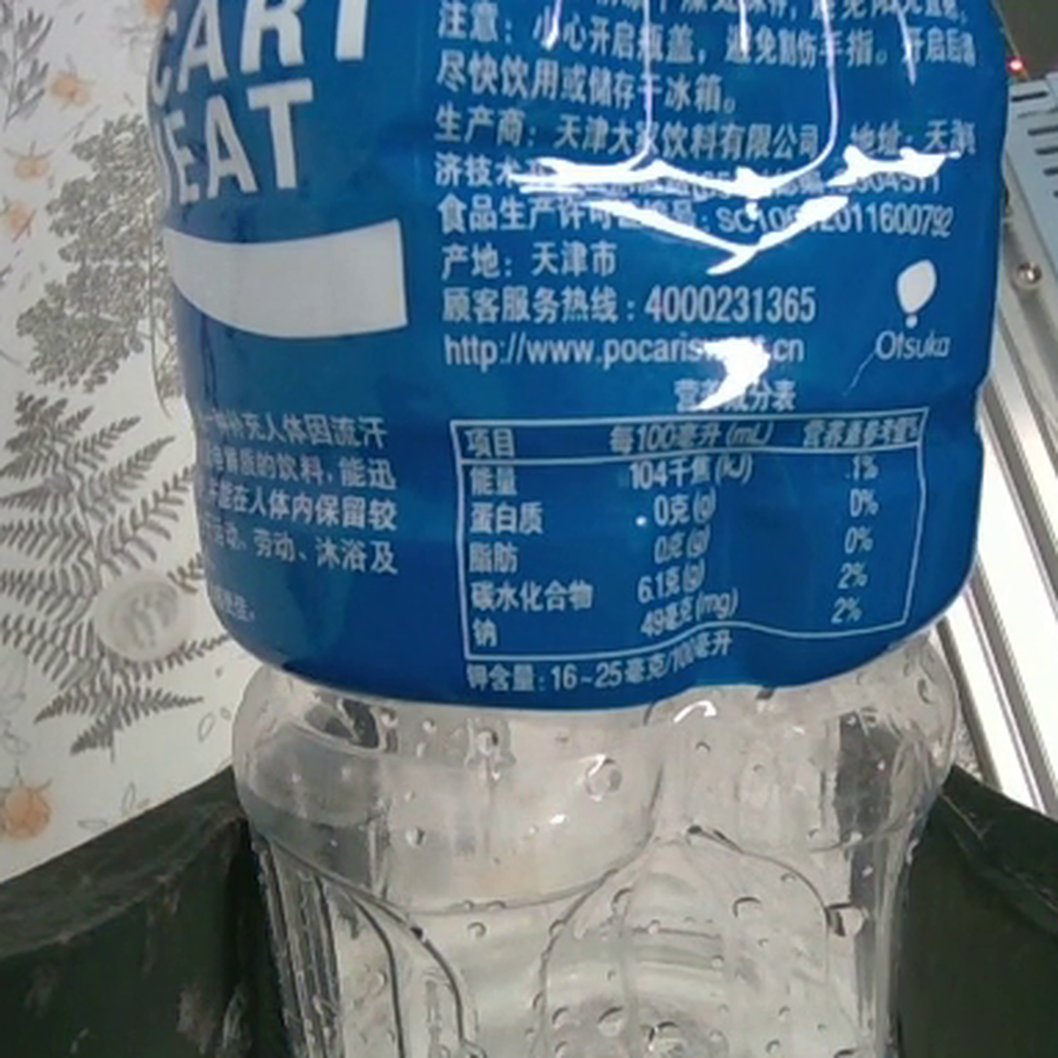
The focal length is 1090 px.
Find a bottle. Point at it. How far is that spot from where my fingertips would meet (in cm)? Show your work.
Where the fingertips would meet: at (606, 724), depth ~ 14.9 cm
Bottle: at (587, 233), depth ~ 6.2 cm
Forward = object depth - fingertip depth = 6.2 - 14.9 = -8.7 cm
Right of the fingertips ~ -0.2 cm
Down from the fingertips ~ -3.9 cm
Straight-line distance = sqrt(forward**2 + right**2 + down**2) = sqrt((-8.7)**2 + (-0.2)**2 + (-3.9)**2) = 9.5 cm
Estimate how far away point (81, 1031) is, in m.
0.069
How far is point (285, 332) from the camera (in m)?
0.067
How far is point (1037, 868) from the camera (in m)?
0.087
